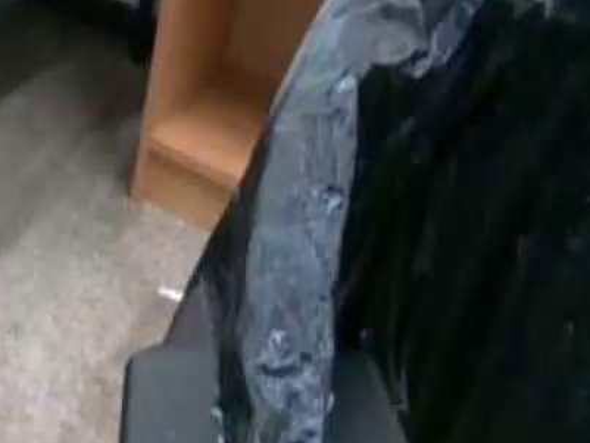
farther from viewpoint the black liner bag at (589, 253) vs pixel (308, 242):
The black liner bag at (589, 253).
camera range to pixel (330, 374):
11 cm.
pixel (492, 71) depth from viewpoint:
18 cm.
